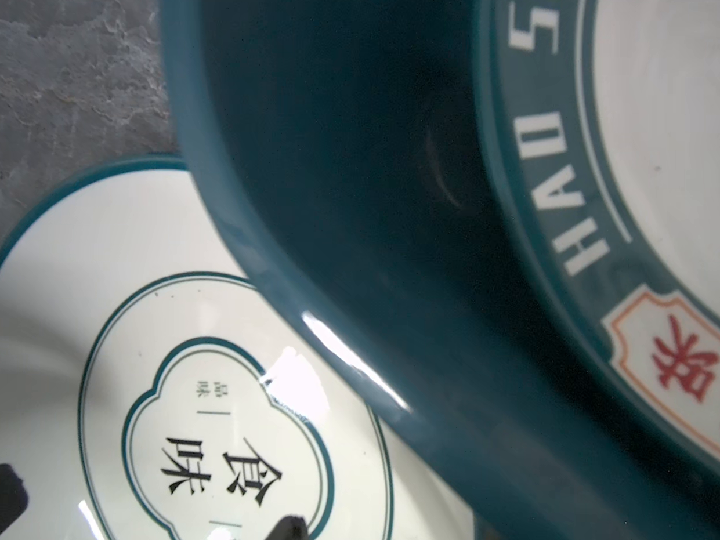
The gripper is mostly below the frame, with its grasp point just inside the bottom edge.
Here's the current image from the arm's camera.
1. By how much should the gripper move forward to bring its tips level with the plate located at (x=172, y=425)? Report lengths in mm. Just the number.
53
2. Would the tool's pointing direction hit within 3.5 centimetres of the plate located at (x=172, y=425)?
No.
